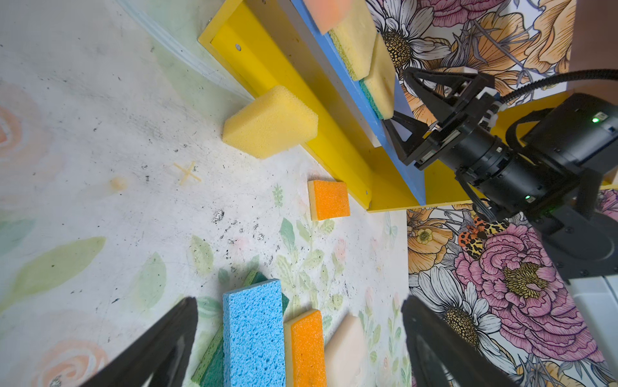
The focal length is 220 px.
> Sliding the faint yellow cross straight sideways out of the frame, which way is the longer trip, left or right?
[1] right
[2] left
1
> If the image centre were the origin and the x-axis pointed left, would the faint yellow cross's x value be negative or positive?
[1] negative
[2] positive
2
